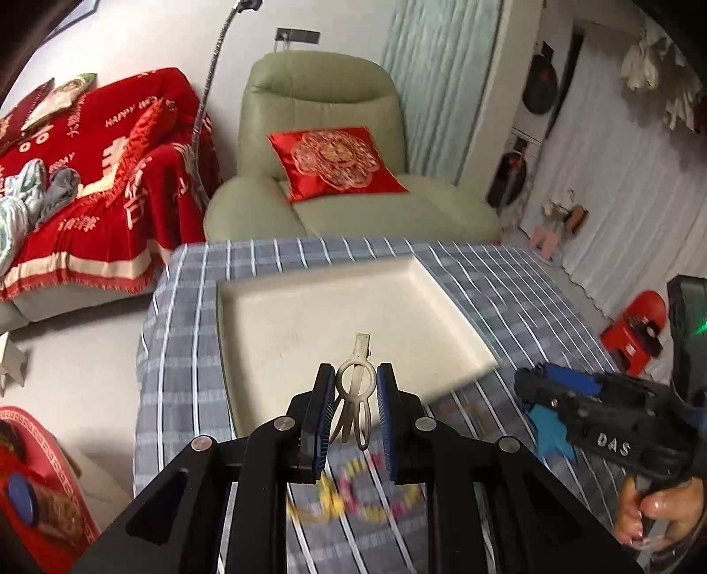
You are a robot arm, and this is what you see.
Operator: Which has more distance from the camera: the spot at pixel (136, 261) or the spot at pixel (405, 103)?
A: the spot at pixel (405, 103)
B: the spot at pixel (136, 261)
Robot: A: the spot at pixel (405, 103)
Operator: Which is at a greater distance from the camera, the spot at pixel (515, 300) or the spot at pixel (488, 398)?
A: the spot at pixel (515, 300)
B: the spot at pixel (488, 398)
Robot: A: the spot at pixel (515, 300)
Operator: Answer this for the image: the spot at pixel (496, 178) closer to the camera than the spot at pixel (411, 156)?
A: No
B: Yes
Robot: A: No
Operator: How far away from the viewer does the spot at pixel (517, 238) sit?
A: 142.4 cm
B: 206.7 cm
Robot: B: 206.7 cm
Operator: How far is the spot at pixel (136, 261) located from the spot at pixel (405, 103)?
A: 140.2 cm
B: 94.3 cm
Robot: A: 140.2 cm
